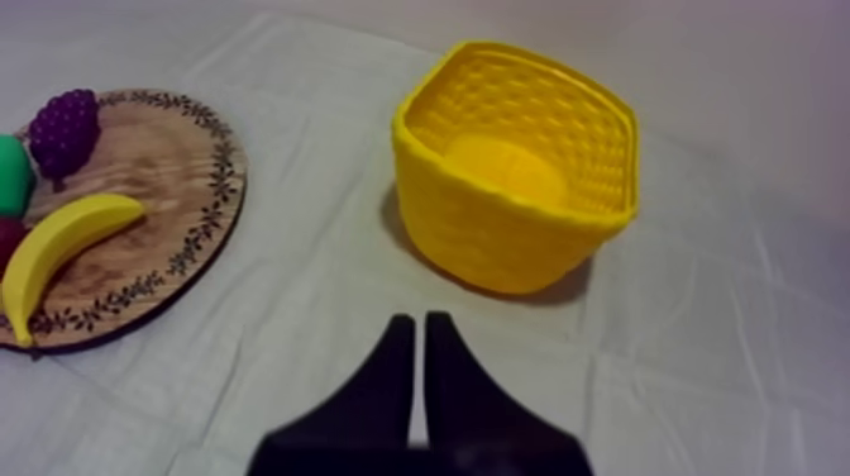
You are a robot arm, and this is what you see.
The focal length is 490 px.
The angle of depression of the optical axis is 48°.
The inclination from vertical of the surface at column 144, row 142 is 84°.
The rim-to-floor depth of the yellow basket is 10.7 cm.
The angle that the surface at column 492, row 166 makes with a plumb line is 85°.
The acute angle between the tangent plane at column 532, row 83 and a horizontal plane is 84°.
